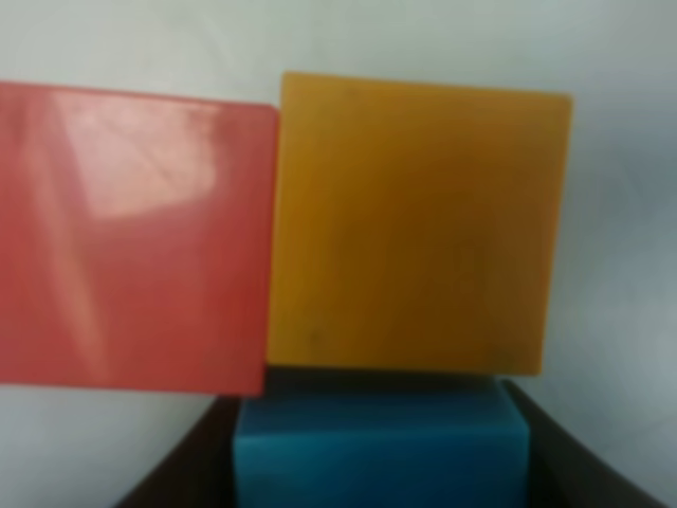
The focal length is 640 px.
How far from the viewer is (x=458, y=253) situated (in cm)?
9.7

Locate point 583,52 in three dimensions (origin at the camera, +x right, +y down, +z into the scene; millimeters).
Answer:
(49, -41, 128)

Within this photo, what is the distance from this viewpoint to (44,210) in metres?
0.094

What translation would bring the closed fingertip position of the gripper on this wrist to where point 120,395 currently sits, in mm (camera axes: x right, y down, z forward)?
(-47, -4, 7)

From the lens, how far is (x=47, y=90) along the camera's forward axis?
3.61 inches

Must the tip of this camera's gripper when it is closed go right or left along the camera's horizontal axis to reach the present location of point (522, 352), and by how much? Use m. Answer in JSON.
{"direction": "right", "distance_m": 0.024}

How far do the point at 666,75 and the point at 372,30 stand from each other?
0.060m

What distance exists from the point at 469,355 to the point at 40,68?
0.093m

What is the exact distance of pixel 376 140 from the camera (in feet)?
0.311

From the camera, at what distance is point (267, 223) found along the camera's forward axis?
0.096 meters

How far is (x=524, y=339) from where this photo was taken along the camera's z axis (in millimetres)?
99

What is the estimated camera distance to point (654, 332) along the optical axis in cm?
13.6

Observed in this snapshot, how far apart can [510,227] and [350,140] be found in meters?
0.028

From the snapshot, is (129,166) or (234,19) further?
(234,19)

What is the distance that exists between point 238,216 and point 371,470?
4.4 cm

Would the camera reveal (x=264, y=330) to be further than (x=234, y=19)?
No

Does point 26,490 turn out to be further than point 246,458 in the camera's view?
Yes

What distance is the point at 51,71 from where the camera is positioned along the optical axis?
4.70 inches

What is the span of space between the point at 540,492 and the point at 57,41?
0.116 m

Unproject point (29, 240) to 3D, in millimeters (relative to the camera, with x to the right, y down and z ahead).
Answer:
(-45, -3, 94)

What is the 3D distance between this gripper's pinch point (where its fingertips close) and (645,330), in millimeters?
64

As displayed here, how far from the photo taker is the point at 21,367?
0.097 metres

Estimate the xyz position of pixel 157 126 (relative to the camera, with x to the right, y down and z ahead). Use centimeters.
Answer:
(-2.6, -1.9, 9.4)

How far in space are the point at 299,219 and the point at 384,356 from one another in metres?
0.024
